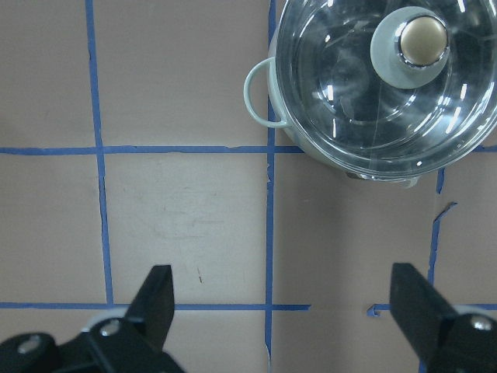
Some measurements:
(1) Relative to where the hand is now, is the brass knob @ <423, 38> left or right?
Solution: right
